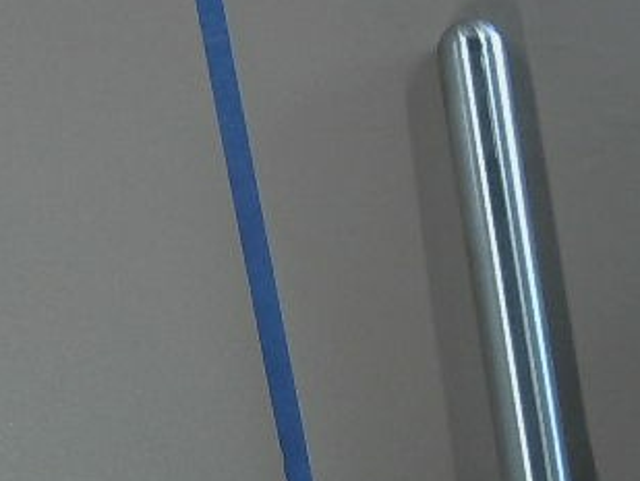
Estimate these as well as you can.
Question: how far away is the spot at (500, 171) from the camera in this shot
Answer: About 0.347 metres.

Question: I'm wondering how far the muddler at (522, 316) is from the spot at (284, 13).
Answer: About 0.140 metres.

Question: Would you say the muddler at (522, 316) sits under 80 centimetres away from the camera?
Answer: Yep.

